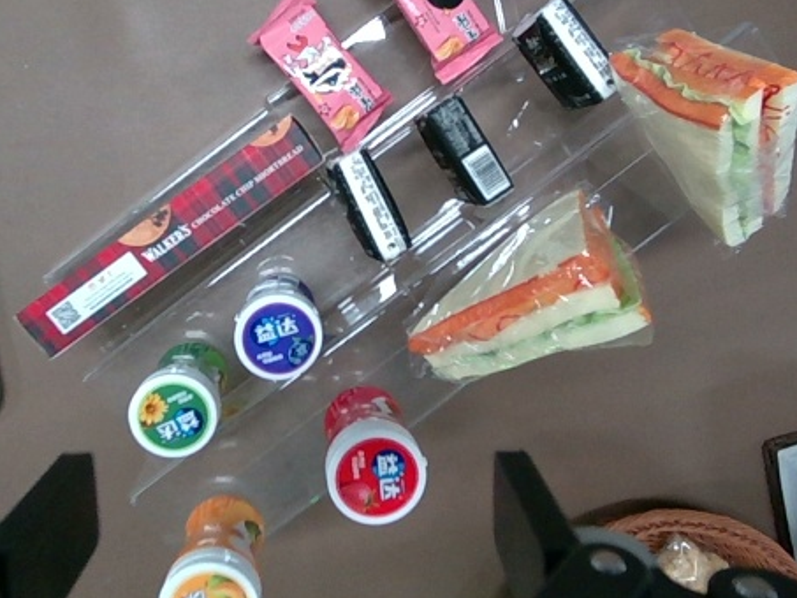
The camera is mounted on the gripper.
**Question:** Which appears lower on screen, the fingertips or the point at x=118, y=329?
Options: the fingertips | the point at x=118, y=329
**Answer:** the fingertips

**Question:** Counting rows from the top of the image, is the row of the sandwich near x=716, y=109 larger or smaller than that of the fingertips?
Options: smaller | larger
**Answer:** smaller

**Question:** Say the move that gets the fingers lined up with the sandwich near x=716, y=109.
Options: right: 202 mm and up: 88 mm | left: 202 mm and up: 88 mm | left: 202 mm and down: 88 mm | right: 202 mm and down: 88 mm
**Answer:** right: 202 mm and up: 88 mm

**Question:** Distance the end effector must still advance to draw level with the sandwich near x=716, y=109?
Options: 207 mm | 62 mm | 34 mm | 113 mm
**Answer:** 207 mm

